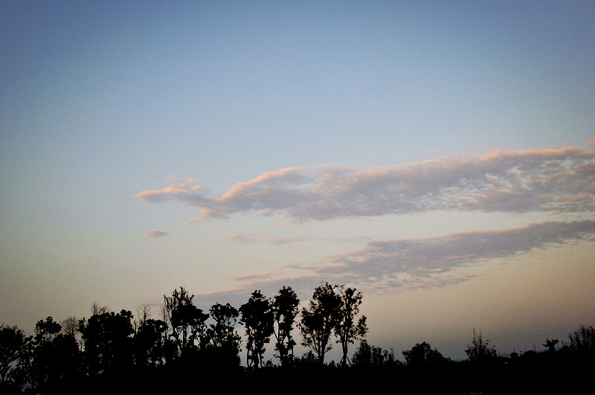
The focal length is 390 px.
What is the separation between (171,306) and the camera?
57469 mm

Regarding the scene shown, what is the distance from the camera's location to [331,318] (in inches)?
2628

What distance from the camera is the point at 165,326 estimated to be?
66.5 meters

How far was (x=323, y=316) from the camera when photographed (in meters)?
66.8

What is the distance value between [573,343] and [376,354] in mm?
39347

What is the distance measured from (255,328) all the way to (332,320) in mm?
13330

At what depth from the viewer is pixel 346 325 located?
219 feet

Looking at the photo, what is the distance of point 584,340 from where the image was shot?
75312mm

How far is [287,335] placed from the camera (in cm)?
6362

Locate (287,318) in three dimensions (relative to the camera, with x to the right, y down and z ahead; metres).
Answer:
(-1.66, 20.05, 64.06)

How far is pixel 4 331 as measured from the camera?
209 ft

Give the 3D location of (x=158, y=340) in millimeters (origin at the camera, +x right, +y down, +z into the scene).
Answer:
(-23672, 24241, 65750)

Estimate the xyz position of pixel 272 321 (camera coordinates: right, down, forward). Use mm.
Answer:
(-4101, 20443, 63750)

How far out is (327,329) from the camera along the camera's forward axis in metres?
66.6
